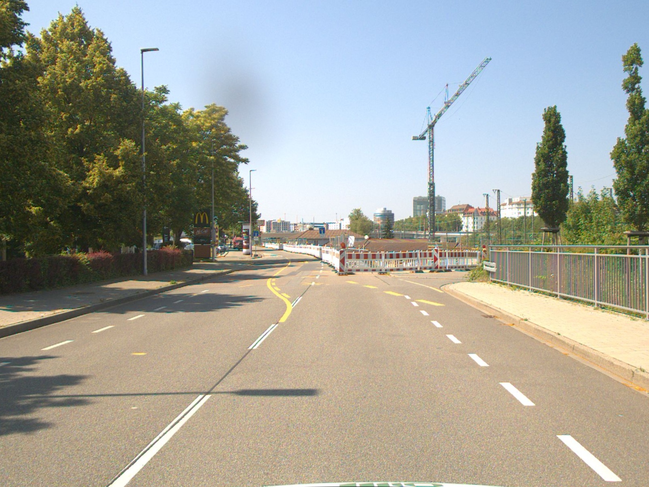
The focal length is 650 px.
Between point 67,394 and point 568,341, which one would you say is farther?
point 568,341

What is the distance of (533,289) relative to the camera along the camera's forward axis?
1898 cm

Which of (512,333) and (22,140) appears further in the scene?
(22,140)

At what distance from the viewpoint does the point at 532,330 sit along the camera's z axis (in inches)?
453

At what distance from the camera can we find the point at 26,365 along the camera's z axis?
8882 mm

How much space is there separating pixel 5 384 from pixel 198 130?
5181cm

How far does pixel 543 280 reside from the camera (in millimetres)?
17986

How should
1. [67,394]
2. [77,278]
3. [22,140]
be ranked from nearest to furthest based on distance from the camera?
[67,394] → [22,140] → [77,278]

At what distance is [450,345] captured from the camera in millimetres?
9904

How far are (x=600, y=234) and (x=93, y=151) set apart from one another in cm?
2646

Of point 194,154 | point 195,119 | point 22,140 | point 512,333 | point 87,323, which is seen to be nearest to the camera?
point 512,333

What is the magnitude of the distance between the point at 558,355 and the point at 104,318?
32.7ft

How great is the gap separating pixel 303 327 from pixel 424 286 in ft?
35.4

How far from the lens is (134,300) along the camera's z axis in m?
19.6

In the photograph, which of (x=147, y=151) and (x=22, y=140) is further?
(x=147, y=151)

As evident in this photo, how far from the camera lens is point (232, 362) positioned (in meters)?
8.68

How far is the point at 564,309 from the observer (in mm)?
13478

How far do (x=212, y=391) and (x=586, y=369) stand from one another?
4.53 meters

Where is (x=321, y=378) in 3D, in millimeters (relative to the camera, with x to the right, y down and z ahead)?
(-38, 1485, 7609)

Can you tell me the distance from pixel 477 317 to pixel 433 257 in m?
20.4

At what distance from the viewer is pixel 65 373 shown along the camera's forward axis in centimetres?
825

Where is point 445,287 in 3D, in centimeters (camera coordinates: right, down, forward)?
(414, 141, 2212)

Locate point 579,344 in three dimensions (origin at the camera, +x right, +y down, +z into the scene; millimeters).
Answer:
(3661, 1379, 9238)
